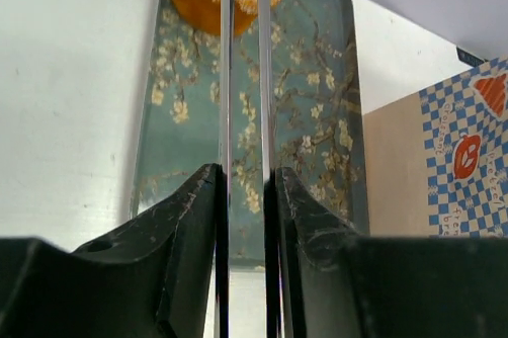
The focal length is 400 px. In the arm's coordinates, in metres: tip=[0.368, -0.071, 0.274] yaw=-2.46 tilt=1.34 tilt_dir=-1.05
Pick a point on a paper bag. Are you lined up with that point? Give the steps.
Paper bag: at (466, 159)
Where the gripper would land if lowered vertically: (89, 244)
Offset right in the picture: about 0.335 m
Offset up in the picture: about 0.099 m
Picture right, in the arm's axes = (cos(yaw), sin(yaw)) = (cos(-2.46), sin(-2.46)) = (-0.777, -0.630)
Picture up, in the arm's axes = (-sin(yaw), cos(yaw)) = (0.630, -0.777)
Move = offset right * picture right + offset up * picture up = 0.335 * (-0.777, -0.630) + 0.099 * (0.630, -0.777) = (-0.198, -0.288) m
New position = tip + move = (0.368, -0.071) + (-0.198, -0.288) = (0.170, -0.359) m
Length of the move = sqrt((-0.198)^2 + (-0.288)^2) = 0.349 m
Lined up (within 0.02 m)? 0.349 >= 0.02, so no
